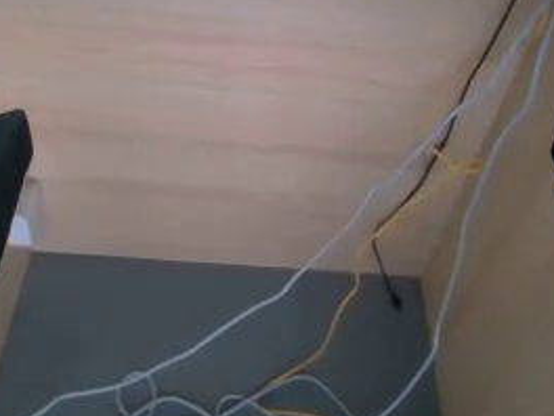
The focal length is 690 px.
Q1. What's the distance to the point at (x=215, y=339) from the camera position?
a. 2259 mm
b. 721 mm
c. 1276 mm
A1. c

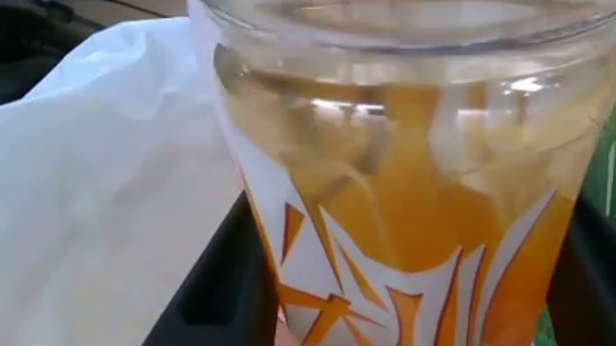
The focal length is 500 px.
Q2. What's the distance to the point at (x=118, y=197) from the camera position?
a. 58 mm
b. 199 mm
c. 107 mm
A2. b

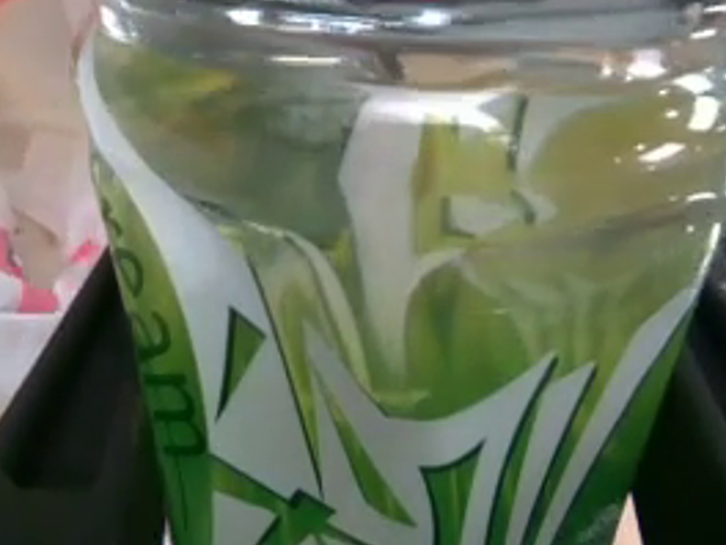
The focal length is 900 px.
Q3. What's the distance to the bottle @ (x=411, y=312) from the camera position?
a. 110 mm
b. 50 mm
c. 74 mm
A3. c

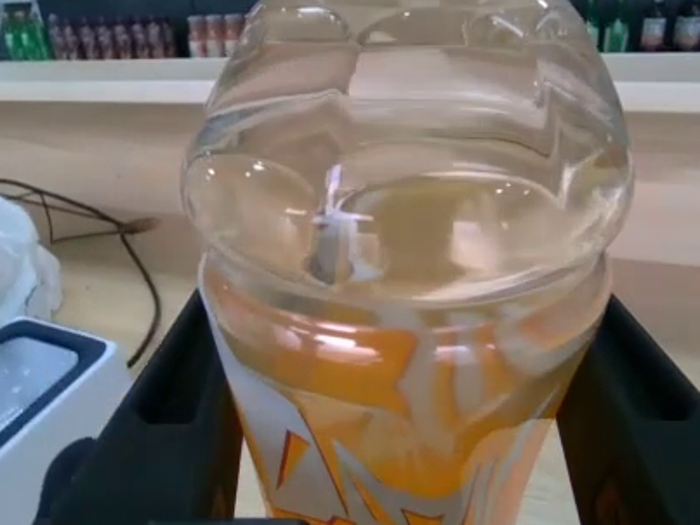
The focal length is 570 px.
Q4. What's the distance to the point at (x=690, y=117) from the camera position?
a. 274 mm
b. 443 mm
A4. b

